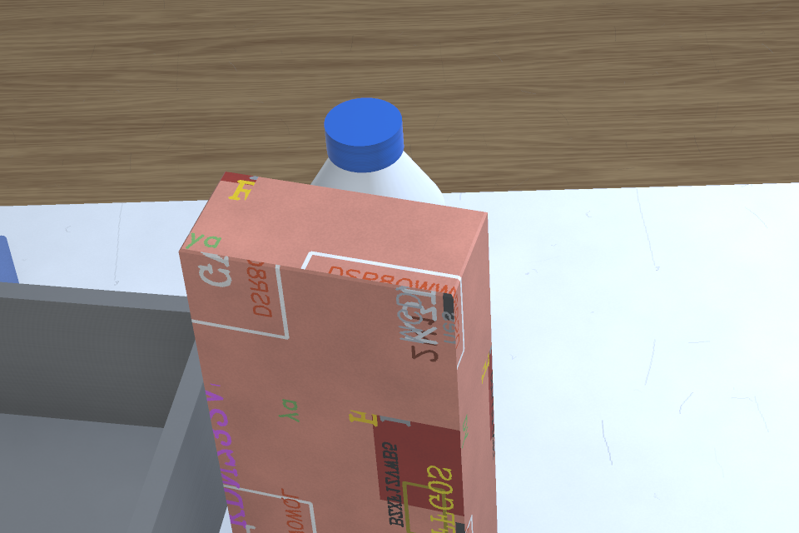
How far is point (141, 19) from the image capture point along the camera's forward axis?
7.193 ft

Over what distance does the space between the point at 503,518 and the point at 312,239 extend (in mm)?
194

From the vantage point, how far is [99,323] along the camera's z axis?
2.361 ft

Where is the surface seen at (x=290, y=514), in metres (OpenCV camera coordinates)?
(-0.040, 0.092, 0.652)

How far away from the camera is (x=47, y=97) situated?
2.083m

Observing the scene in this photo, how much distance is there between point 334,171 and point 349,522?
136 millimetres

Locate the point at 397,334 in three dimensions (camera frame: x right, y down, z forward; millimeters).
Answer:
(-1, 22, 568)

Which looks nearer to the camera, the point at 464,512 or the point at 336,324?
the point at 336,324

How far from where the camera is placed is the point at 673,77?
2043 mm

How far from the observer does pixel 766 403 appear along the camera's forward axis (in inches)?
29.64

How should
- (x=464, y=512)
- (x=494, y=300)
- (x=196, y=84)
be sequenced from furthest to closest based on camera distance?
(x=196, y=84), (x=494, y=300), (x=464, y=512)

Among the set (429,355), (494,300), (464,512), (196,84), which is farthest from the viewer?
(196,84)

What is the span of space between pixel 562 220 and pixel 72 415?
25.1 centimetres

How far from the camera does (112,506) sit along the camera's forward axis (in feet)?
2.387

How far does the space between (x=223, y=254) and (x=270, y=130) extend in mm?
1454

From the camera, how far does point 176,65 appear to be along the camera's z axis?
6.944 ft

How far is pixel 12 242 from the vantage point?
0.858 meters

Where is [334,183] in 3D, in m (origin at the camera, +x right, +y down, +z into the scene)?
(-0.025, -0.032, 0.680)

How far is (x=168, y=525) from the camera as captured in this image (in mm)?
644

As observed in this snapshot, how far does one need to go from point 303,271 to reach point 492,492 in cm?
14.9

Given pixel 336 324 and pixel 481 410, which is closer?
pixel 336 324

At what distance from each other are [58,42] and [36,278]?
1379 mm
